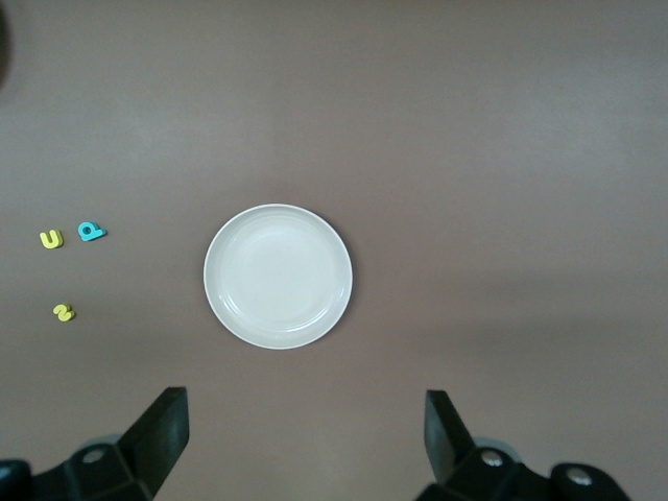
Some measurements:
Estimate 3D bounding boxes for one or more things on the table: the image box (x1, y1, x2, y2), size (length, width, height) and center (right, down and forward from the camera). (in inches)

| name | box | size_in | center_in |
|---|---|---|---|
| white plate | [204, 205, 353, 350] | [7.7, 7.7, 0.8] | [-3.0, 1.5, 21.8] |

